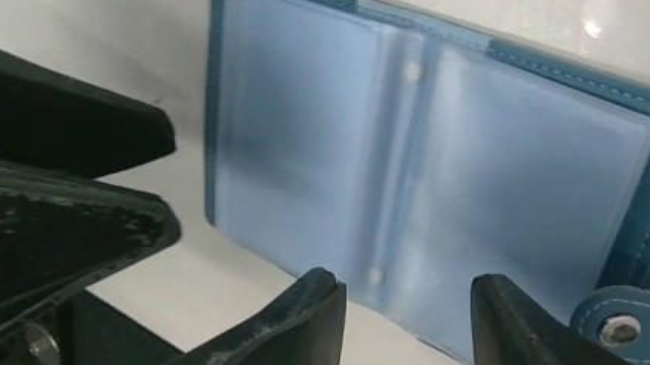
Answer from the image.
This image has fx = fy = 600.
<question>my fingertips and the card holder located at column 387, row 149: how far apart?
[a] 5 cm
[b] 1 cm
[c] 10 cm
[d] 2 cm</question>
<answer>a</answer>
